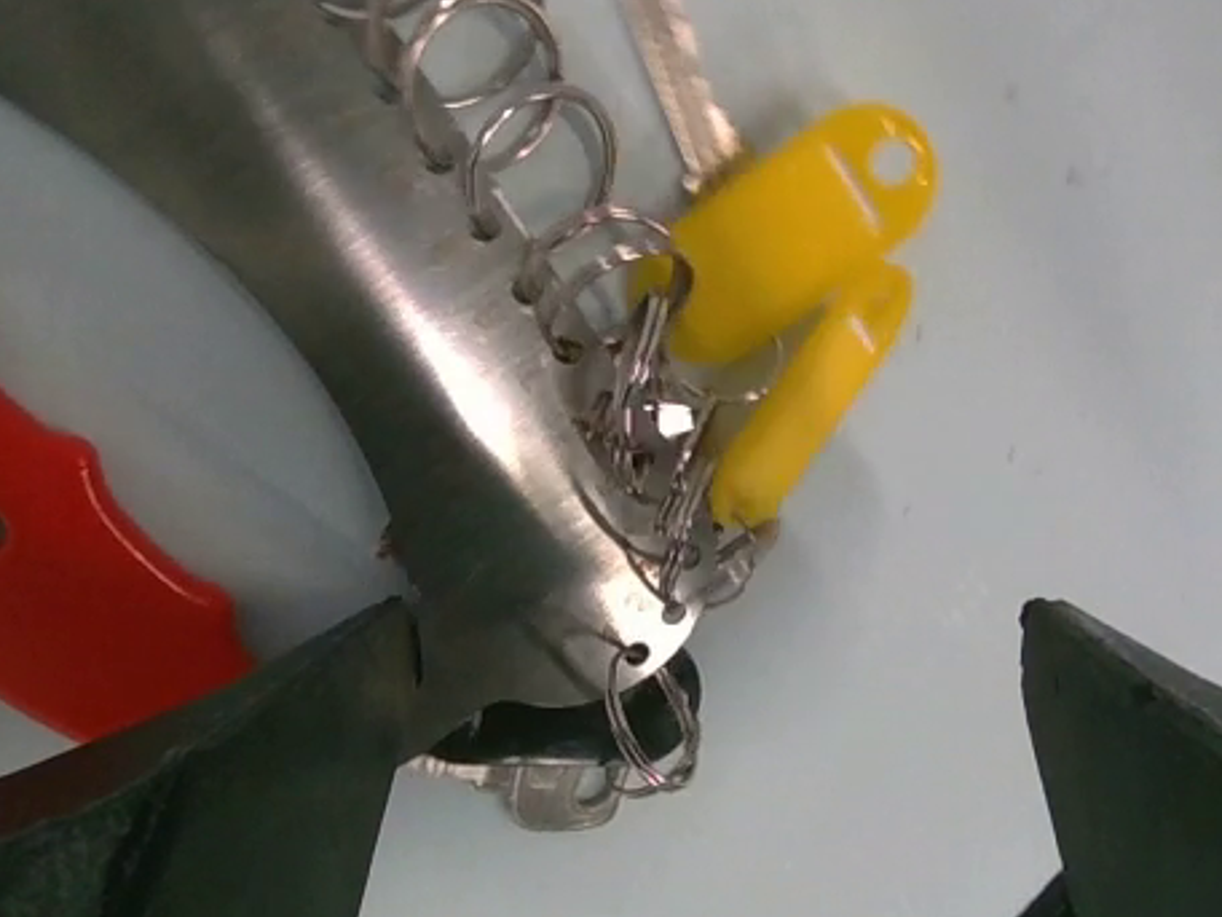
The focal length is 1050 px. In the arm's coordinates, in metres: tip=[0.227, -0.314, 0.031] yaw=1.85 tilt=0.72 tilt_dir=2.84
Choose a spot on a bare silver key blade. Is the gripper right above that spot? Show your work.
Bare silver key blade: at (708, 146)
Going straight down, the gripper lands at: (674, 599)
Error right in the image ~ 0.010 m
Error up in the image ~ 0.066 m
Image right, in the arm's axes = (cos(yaw), sin(yaw)) = (cos(1.85), sin(1.85)) = (-0.276, 0.961)
Image up, in the arm's axes = (-sin(yaw), cos(yaw)) = (-0.961, -0.276)
Move = error right * image right + error up * image up = 0.010 * (-0.276, 0.961) + 0.066 * (-0.961, -0.276) = (-0.066, -0.009) m
Target = tip + move = (0.227, -0.314) + (-0.066, -0.009) = (0.161, -0.323) m
Length of the move = sqrt((-0.066)**2 + (-0.009)**2) = 0.067 m
Lined up (within 0.02 m)? 0.067 >= 0.02, so no
